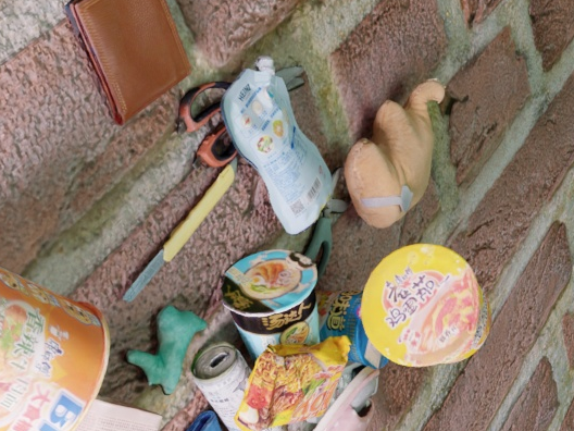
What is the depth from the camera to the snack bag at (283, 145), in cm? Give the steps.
Edges: (239, 74), (314, 221)
True size across the view ≈ 18.2 cm
Size in the image = sqrt((314 - 239)^2 + (221 - 74)^2) = 165 px
Focal length ≈ 1000 px
Distance = focal length * true size / size in the image = 1000 * 18.2 / 165 = 110.3 cm
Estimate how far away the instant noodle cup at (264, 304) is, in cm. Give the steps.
Edges: (255, 252), (255, 360)
True size across the view ≈ 12.0 cm
Size in the image = 360 - 252 = 108 px
Distance = focal length * true size / size in the image = 1000 * 12.0 / 108 = 111.1 cm
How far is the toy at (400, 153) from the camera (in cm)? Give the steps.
Edges: (418, 84), (391, 225)
True size across the view ≈ 18.6 cm
Size in the image = sqrt((418 - 391)^2 + (225 - 84)^2) = 144 px
Distance = focal length * true size / size in the image = 1000 * 18.6 / 144 = 129.2 cm
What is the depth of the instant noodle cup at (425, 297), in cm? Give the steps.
Edges: (359, 308), (489, 308)
True size across the view ≈ 14.8 cm
Size in the image = 489 - 359 = 130 px
Distance = focal length * true size / size in the image = 1000 * 14.8 / 130 = 113.8 cm
